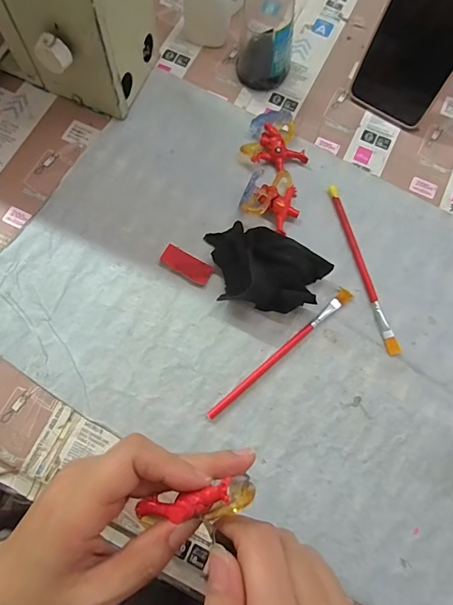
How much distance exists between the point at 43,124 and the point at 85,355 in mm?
226

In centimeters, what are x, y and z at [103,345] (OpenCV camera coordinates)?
(-9.7, 3.4, 32.3)

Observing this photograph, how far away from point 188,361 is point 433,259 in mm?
225

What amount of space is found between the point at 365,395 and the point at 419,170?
21.7 centimetres

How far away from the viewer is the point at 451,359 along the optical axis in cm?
33.0

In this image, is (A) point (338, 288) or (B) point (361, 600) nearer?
(B) point (361, 600)

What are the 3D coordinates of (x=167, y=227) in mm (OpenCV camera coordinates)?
(-51, -65, 353)

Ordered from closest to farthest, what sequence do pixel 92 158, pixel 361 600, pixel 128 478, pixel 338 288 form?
pixel 128 478
pixel 361 600
pixel 338 288
pixel 92 158

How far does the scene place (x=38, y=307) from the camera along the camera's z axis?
33.0 cm

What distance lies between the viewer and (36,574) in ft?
0.579

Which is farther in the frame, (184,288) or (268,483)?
(184,288)

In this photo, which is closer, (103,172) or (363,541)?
(363,541)

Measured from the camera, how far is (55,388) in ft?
1.025

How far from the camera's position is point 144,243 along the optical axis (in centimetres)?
34.9

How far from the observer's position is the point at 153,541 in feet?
0.595

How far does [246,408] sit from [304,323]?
0.268ft

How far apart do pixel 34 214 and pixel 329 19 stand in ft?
1.188

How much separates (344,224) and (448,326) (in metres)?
0.120

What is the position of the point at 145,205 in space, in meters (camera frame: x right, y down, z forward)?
(-0.071, -0.086, 0.360)

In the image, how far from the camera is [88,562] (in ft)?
0.600

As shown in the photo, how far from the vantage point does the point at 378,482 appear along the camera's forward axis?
0.985 feet

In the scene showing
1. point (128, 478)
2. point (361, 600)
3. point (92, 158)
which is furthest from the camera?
point (92, 158)

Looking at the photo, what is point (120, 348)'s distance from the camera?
1.056 ft
